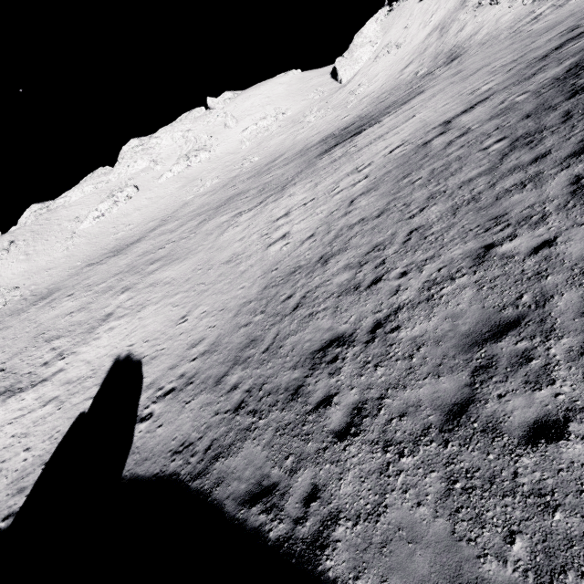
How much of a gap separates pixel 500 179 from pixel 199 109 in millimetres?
80601

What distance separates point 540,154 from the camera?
8695 millimetres

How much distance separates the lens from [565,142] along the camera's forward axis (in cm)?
838

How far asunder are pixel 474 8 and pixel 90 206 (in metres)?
67.8

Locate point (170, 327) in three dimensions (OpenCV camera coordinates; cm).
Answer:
(-726, 209, 1741)

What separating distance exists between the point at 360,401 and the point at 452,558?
294 cm

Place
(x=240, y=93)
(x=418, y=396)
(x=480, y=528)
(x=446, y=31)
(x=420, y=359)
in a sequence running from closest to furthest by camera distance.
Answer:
(x=480, y=528) → (x=418, y=396) → (x=420, y=359) → (x=446, y=31) → (x=240, y=93)

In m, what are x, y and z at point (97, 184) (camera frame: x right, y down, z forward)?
(-41.64, -22.91, 62.41)

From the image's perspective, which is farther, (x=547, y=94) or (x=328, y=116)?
(x=328, y=116)

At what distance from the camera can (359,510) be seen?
4.91m

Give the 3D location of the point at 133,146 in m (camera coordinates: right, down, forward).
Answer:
(-36.19, -33.27, 66.75)

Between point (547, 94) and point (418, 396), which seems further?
point (547, 94)

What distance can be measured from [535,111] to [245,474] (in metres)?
15.3

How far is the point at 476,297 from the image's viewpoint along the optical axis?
21.4 ft

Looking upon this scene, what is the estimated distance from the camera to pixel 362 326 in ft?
27.1

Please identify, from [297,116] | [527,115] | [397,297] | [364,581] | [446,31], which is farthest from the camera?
[297,116]

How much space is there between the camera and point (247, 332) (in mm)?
12367

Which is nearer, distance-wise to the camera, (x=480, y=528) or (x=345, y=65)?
(x=480, y=528)

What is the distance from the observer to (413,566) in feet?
13.1

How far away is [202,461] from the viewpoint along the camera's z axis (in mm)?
8352

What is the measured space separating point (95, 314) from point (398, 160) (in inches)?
995

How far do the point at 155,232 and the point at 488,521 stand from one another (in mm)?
42453

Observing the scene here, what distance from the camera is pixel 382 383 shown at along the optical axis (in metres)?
6.50
